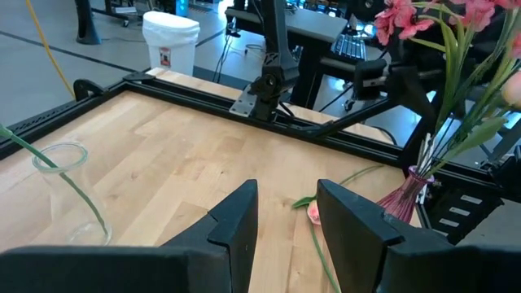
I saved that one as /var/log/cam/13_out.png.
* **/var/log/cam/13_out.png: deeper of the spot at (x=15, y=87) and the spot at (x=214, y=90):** the spot at (x=15, y=87)
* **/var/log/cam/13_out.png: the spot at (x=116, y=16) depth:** 176.9 inches
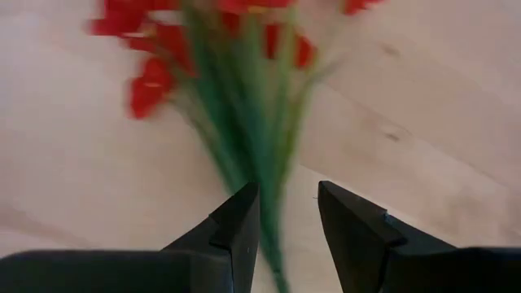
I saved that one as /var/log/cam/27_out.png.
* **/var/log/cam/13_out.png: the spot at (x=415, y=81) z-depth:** 14.0 inches
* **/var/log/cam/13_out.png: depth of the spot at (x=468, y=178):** 25.5 inches
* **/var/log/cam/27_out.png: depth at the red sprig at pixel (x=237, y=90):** 5.9 inches
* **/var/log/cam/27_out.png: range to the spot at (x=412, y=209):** 7.3 inches
